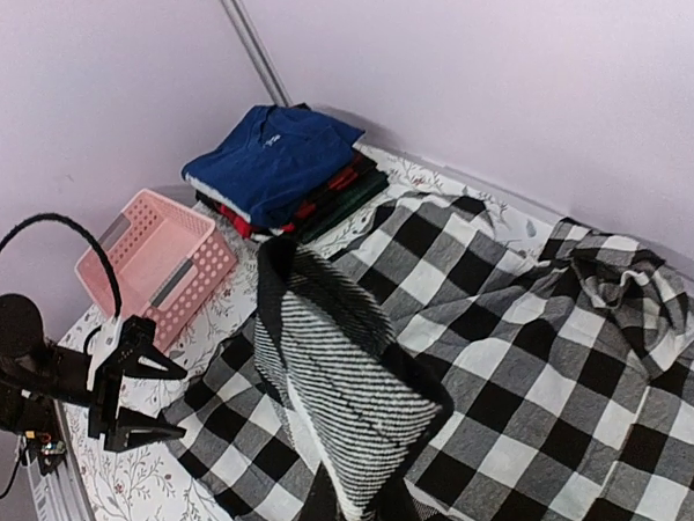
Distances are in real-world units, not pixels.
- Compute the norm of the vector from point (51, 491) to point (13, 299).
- 42.2 centimeters
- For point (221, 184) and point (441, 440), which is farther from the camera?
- Point (221, 184)
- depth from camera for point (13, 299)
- 24.9 centimeters
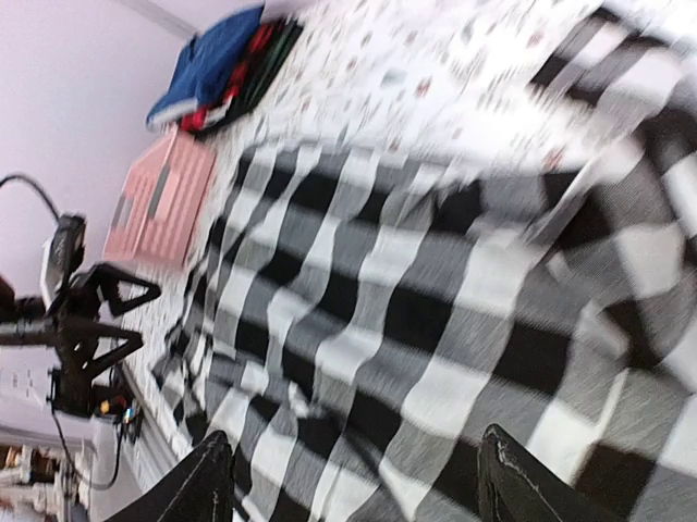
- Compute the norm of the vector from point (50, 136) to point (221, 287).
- 58.2 centimeters
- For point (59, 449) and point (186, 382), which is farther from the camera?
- Point (59, 449)
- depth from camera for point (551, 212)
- 18.8 centimeters
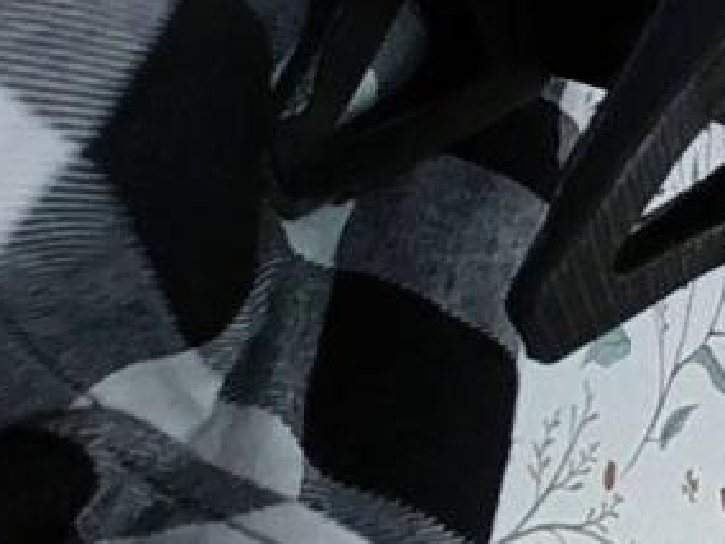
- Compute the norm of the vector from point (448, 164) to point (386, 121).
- 1.8 centimeters
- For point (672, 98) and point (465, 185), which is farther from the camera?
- Point (465, 185)
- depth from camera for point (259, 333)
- 13.7 centimeters
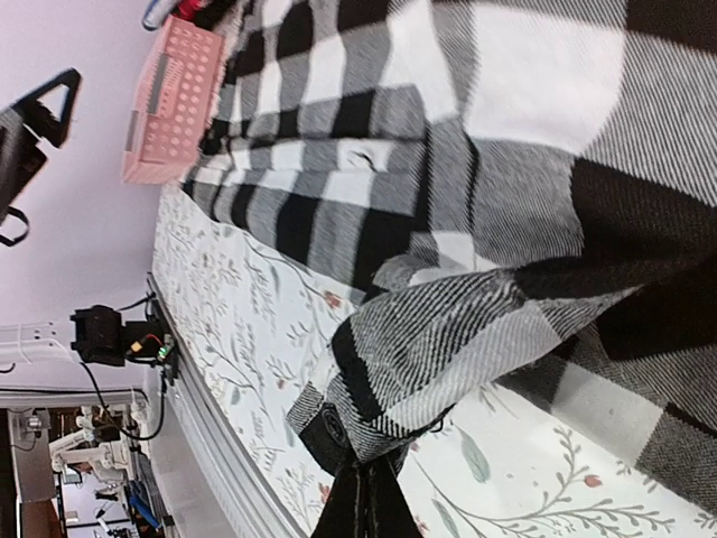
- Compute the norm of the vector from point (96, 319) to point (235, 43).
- 43.7 centimeters
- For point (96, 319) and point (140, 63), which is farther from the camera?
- Point (140, 63)
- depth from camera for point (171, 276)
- 53.9 centimeters
